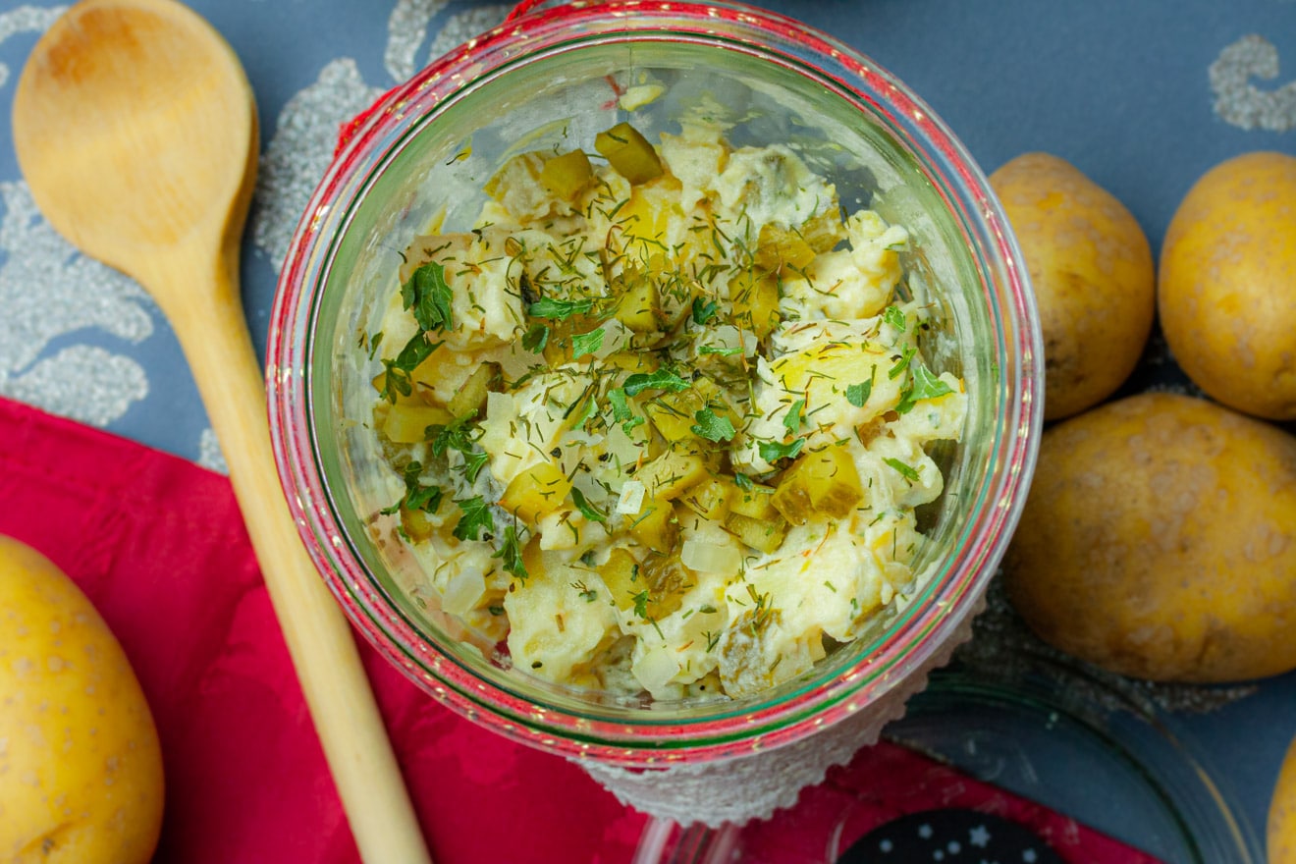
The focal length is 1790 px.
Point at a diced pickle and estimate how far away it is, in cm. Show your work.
Position in the image: (819, 486)
Opposite edges: (776, 507), (857, 470)
Size in pixels = sqrt((857 - 776)^2 + (507 - 470)^2) = 89 px
True size: about 1.4 cm
Distance from the camera = focal length * true size / size in pixels = 1790 * 1.4 / 89 = 28.2 cm
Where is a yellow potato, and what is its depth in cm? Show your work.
Position in the image: (1078, 277)
Opposite edges: (1050, 155), (1107, 394)
Size in pixels = sqrt((1107 - 1050)^2 + (394 - 155)^2) = 246 px
True size: about 4.6 cm
Distance from the camera = focal length * true size / size in pixels = 1790 * 4.6 / 246 = 33.5 cm
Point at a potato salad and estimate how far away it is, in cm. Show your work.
Position in the image: (660, 413)
Opposite edges: (432, 232), (893, 600)
Size in pixels = sqrt((893 - 432)^2 + (600 - 232)^2) = 590 px
True size: about 9.4 cm
Distance from the camera = focal length * true size / size in pixels = 1790 * 9.4 / 590 = 28.5 cm
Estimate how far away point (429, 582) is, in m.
0.295
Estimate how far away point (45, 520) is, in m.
0.367
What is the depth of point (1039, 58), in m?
0.362
